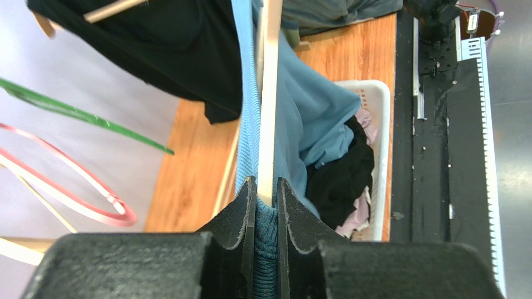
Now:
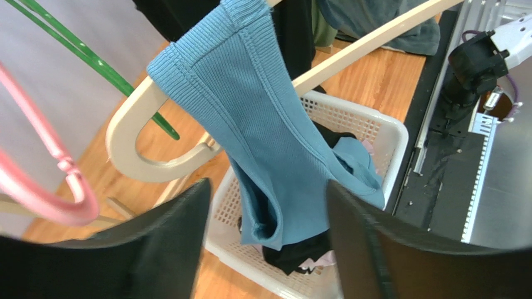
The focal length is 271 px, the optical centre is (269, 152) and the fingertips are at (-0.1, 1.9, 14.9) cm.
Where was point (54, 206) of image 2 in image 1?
[107, 216]
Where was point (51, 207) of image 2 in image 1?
[105, 215]
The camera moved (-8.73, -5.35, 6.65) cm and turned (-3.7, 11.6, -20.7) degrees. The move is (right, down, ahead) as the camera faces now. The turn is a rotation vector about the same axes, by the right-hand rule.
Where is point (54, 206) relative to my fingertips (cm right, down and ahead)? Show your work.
Match in image 1: (107, 216)
Lens distortion: small
Corrected for the turn = (107, 216) rotated by (3.7, -11.6, 20.7) degrees = (12, 125)
Shift in y = 125 - 206 = -81 px
Pixels from centre = 125 - 152 = -27 px
Depth = (focal length · move down - pixels from centre · move ahead) / shift = (271 · (-5.35) - (-27) · 6.65) / (-81) = (-1449.85 - (-179.55)) / (-81) = -1270.3 / (-81) = 15.7 cm
Right of the camera ≈ -12.7 cm
Down from the camera ≈ 3.2 cm
Offset = (right, down, depth) - fingertips = (-12.7, 3.2, 15.7) - (-0.1, 1.9, 14.9) = (-12.6, 1.3, 0.8) cm
Between the fingers? no
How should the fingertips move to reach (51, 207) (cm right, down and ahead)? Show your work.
Match in image 1: (105, 215)
Lens distortion: small
Corrected for the turn = (105, 215) rotated by (3.7, -11.6, 20.7) degrees = (9, 124)
Shift in y = 124 - 207 = -83 px
Pixels from centre = 124 - 152 = -28 px
Depth = (focal length · move down - pixels from centre · move ahead) / shift = (271 · (-5.35) - (-28) · 6.65) / (-83) = (-1449.85 - (-186.2)) / (-83) = -1263.65 / (-83) = 15.2 cm
Right of the camera ≈ -12.4 cm
Down from the camera ≈ 3.2 cm
Offset = (right, down, depth) - fingertips = (-12.4, 3.2, 15.2) - (-0.1, 1.9, 14.9) = (-12.3, 1.3, 0.3) cm
Between the fingers? no
